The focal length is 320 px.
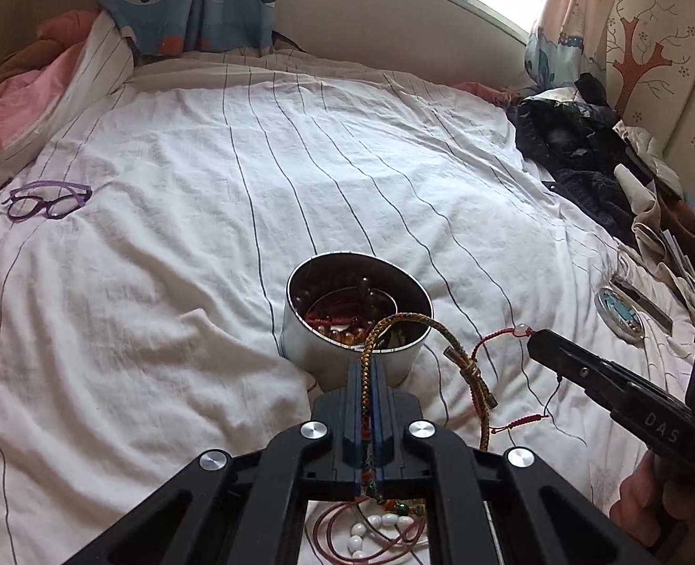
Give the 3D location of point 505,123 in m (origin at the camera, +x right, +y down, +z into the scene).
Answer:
(0.507, -0.517, 0.867)

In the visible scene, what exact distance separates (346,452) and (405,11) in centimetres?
121.5

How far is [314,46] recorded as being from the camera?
82.0cm

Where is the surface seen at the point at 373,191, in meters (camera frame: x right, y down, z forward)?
(0.031, -0.111, 0.384)

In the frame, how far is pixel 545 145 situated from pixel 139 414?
94.7 cm

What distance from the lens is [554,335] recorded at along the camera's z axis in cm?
15.5

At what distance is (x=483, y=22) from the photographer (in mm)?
871

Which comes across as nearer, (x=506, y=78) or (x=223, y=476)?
(x=223, y=476)

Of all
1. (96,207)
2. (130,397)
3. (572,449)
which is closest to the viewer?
(130,397)

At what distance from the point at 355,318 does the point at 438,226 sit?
0.173 m

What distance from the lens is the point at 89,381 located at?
0.461 feet

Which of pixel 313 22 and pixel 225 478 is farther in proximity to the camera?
pixel 313 22

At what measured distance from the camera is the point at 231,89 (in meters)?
0.566

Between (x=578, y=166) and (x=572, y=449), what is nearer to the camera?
(x=572, y=449)

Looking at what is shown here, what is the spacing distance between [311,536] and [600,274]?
1.711 feet

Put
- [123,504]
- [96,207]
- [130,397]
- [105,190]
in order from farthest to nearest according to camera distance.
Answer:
[105,190]
[96,207]
[130,397]
[123,504]

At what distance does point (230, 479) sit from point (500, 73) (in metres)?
1.512

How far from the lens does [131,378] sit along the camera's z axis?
6.08 inches

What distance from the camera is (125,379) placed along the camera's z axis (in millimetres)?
152

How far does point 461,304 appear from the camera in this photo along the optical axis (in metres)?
0.277

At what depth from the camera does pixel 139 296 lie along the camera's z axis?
18.7 cm

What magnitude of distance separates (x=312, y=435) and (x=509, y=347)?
9.23 inches

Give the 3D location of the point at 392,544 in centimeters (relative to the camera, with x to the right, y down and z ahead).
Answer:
(2.3, 14.0, 12.9)
